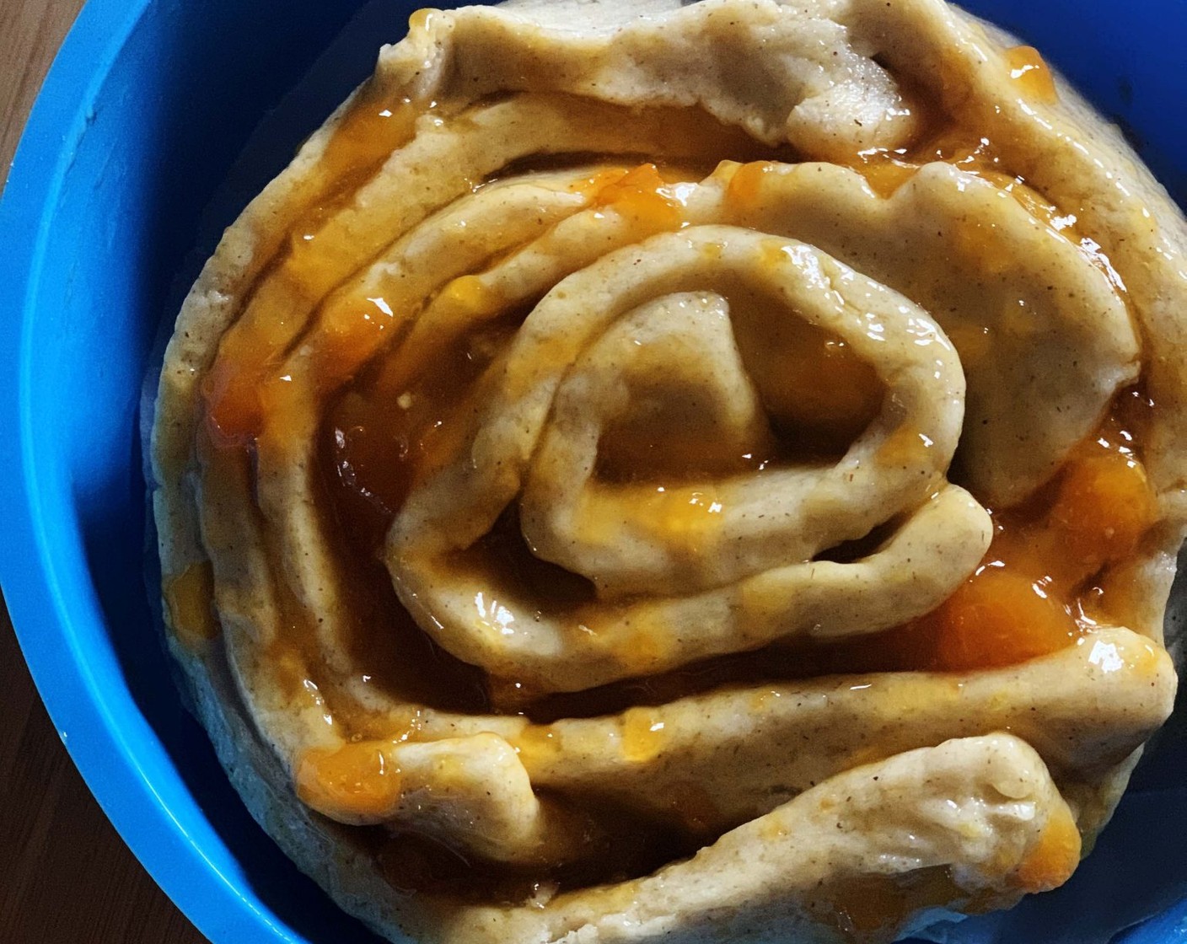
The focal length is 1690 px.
(1) Looking at this photo, what's the depth of the diced orange fruit piece near (1000,622)? (in cm) Return JSON.
Solution: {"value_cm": 35.0}
(2) Estimate depth: the point at (384,365). (in cm) Return JSON.
Solution: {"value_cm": 37.1}
(3) Estimate depth: the point at (612,733). (in cm) Return JSON.
Solution: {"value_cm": 35.6}
(4) Roughly how far is the diced orange fruit piece near (1000,622) from the point at (612,733) in the actual scene? (in cm) Return JSON.
Solution: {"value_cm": 8.4}
(5) If I drew a straight line from the point at (351,667) to the point at (384,365), how long would it be? (in cm) Return JSON.
Solution: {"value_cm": 6.7}
(6) How far off is the point at (781,379) from whoever took this picture? (in cm) Return JSON.
Solution: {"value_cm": 36.1}
(7) Can you tell how far the point at (351,667) is from the camera? (in cm) Return JSON.
Solution: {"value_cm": 37.1}
